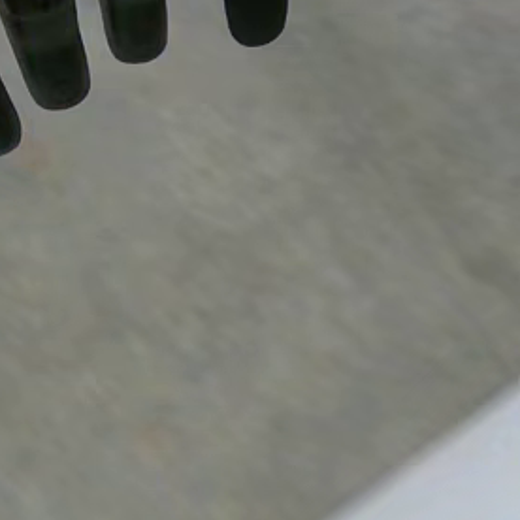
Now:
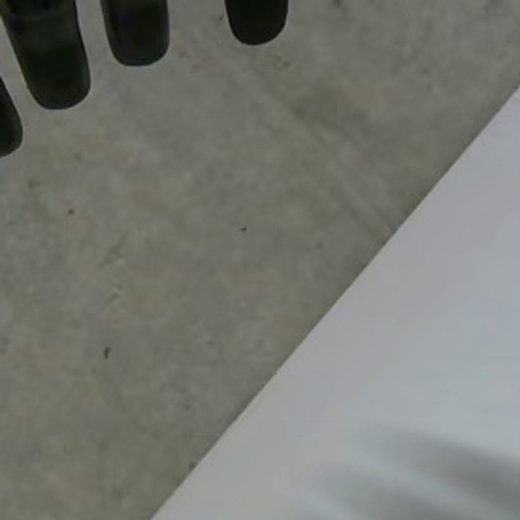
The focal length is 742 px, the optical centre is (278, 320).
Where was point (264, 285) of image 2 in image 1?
[407, 398]
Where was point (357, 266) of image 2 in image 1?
[486, 399]
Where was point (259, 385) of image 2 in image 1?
[384, 475]
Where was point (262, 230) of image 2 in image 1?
[416, 355]
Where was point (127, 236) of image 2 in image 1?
[310, 340]
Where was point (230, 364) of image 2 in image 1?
[366, 454]
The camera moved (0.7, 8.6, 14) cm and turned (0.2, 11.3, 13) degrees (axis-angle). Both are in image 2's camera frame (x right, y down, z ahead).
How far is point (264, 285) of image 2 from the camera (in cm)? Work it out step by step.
Match in image 1: (407, 398)
Lens distortion: small
With the camera's turn undone = (407, 398) rotated by (-0.2, -11.3, -13) degrees = (275, 385)
Disparity in y = 385 − 285 = 100 px
Pixels from centre = 385 − 320 = 65 px
Depth = (focal length × move down − pixels from centre × move ahead) ÷ disparity = (742 × 8.6 − 65 × 14) ÷ 100 = (6381.2 − 910) ÷ 100 = 5471.2 ÷ 100 = 54.7 cm
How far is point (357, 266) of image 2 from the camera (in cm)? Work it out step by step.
Match in image 1: (486, 399)
Lens distortion: small
With the camera's turn undone = (486, 399) rotated by (-0.2, -11.3, -13) degrees = (348, 368)
Disparity in y = 368 − 266 = 102 px
Pixels from centre = 368 − 320 = 48 px
Depth = (focal length × move down − pixels from centre × move ahead) ÷ disparity = (742 × 8.6 − 48 × 14) ÷ 102 = (6381.2 − 672) ÷ 102 = 5709.2 ÷ 102 = 56.0 cm
